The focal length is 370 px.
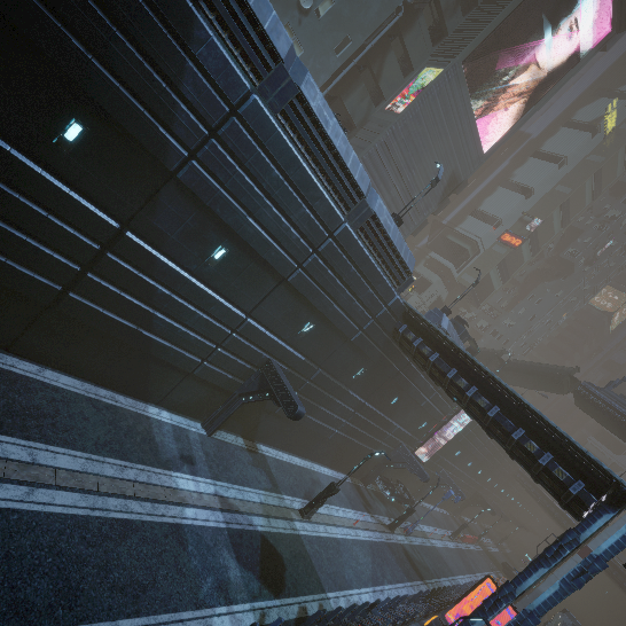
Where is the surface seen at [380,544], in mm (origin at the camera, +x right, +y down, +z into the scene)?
(4599, 15735, 23857)

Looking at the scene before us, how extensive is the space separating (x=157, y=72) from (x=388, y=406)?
75.6ft

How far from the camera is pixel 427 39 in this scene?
28.0 m

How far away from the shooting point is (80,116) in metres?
10.6

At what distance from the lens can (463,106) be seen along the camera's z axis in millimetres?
28822

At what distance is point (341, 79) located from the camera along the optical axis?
2679cm

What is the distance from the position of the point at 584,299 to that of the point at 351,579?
6973 centimetres

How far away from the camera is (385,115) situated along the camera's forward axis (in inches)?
1110

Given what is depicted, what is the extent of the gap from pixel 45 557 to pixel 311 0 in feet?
92.1

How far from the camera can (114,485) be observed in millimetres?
11789

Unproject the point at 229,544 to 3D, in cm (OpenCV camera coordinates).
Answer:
(-312, 880, 1357)

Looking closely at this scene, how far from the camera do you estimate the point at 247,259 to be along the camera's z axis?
49.5 feet

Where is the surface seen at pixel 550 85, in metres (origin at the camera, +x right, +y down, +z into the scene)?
(21.15, -20.03, 32.83)

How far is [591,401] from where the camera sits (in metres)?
34.2

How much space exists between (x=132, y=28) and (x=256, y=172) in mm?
4781

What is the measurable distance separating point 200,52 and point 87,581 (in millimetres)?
14274

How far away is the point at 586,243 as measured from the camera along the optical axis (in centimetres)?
6035

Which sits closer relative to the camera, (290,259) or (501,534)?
(290,259)

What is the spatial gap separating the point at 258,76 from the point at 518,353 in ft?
225

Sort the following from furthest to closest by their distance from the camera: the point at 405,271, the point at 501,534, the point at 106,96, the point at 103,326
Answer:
the point at 501,534 → the point at 405,271 → the point at 103,326 → the point at 106,96

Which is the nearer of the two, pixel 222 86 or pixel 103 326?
pixel 222 86

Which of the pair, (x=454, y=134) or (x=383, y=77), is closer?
(x=383, y=77)

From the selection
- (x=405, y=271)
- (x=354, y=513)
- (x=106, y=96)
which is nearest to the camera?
(x=106, y=96)
